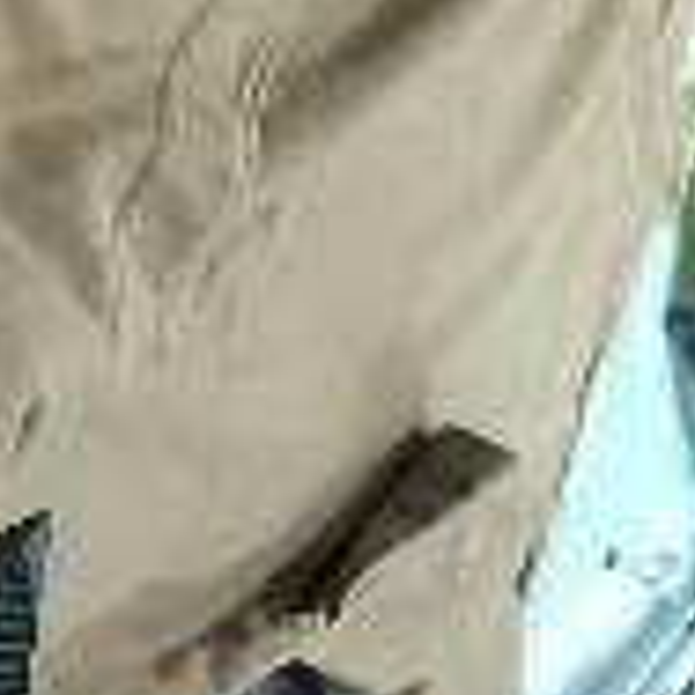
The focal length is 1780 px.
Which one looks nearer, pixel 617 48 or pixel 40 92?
pixel 40 92

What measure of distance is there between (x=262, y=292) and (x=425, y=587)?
0.135 metres

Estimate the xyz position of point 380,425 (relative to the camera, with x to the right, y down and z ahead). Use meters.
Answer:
(0.010, 0.024, 0.544)

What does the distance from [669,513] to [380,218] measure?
0.432 metres

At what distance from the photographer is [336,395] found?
1.681 feet

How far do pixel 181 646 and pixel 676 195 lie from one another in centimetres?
36.1

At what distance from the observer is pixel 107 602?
0.428 m

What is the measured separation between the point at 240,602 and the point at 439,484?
0.294 feet

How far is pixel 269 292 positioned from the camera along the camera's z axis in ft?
1.519

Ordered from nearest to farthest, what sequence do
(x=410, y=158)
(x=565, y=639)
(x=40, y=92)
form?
(x=40, y=92)
(x=410, y=158)
(x=565, y=639)

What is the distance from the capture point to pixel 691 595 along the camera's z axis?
0.989m

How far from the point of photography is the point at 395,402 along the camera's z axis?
1.800 feet

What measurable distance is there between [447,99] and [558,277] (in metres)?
0.133

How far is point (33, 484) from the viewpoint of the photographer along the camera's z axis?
39.2 centimetres

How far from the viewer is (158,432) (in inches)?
17.03

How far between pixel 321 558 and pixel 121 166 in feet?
0.556

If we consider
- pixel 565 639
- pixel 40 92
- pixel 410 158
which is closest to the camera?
pixel 40 92

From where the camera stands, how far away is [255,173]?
0.447 m

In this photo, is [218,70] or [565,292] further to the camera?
[565,292]

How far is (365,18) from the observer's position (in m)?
0.476

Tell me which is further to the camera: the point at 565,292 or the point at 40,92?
the point at 565,292

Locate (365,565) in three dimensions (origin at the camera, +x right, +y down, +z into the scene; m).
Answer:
(0.005, 0.063, 0.513)

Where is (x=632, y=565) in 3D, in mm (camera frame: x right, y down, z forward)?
(138, 106, 863)
